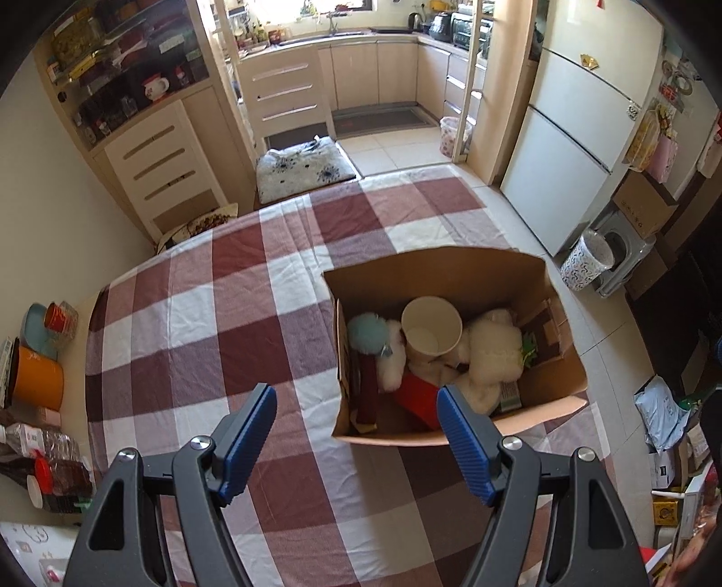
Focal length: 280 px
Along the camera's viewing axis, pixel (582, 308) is 1.118 m out.
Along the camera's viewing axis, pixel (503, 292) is 0.290 m out.
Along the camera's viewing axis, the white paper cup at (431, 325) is 0.314 m out.
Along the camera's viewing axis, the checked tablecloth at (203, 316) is 0.410 m out.
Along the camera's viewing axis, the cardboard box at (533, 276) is 0.246 m out.
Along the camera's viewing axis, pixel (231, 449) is 0.074 m out.
